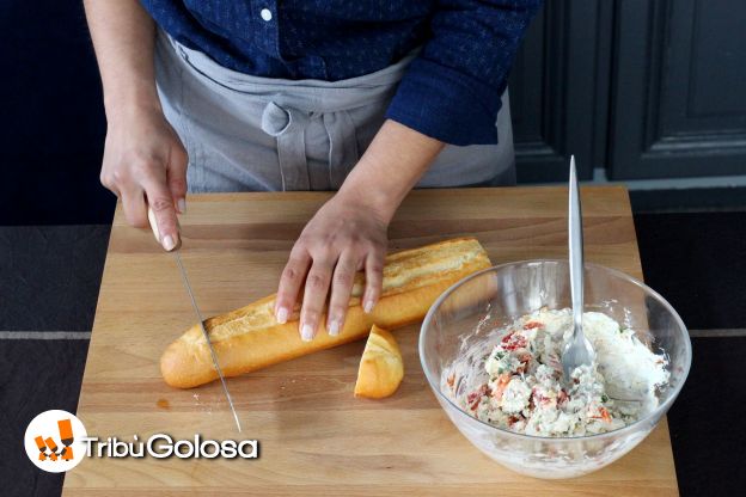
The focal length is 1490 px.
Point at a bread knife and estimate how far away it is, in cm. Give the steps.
Location: (196, 312)
Endpoints: (148, 207), (239, 431)
Apparent size = sqrt((239 - 148)**2 + (431 - 207)**2) = 242 px
True size ~ 21.5 cm
Distance = focal length * true size / apparent size = 1490 * 21.5 / 242 = 132.4 cm
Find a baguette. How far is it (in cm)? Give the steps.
Location: (285, 343)
Endpoints: (163, 372), (488, 259)
Apparent size = sqrt((488 - 163)**2 + (372 - 259)**2) = 344 px
True size ~ 29.8 cm
Distance = focal length * true size / apparent size = 1490 * 29.8 / 344 = 129.1 cm
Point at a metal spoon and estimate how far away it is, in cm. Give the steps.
Location: (579, 339)
Endpoints: (569, 380), (574, 155)
Apparent size = sqrt((574 - 569)**2 + (380 - 155)**2) = 225 px
True size ~ 18.4 cm
Distance = focal length * true size / apparent size = 1490 * 18.4 / 225 = 121.8 cm
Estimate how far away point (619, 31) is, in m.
2.006
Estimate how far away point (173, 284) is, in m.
1.368
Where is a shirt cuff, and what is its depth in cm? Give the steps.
Location: (446, 104)
Endpoints: (397, 89), (495, 122)
Apparent size = sqrt((495 - 397)**2 + (122 - 89)**2) = 103 px
True size ~ 9.5 cm
Distance = focal length * true size / apparent size = 1490 * 9.5 / 103 = 137.4 cm
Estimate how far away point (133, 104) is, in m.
1.403
